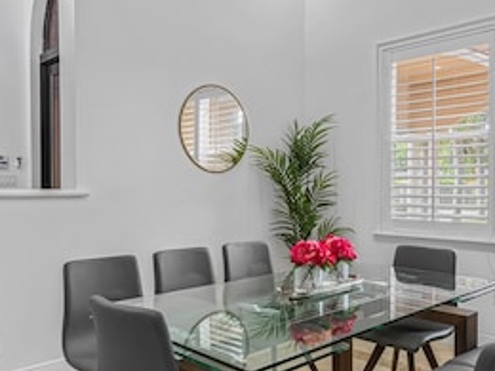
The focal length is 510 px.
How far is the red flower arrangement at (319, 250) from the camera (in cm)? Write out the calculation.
Opposite edges: (289, 258), (354, 245)
Physical size ≈ 31.1 cm
Size in pixels = √((354 − 289)² + (258 − 245)²) = 66 px
Distance = focal length × physical size / size in pixels = 510 × 31.1 / 66 = 240.3 cm
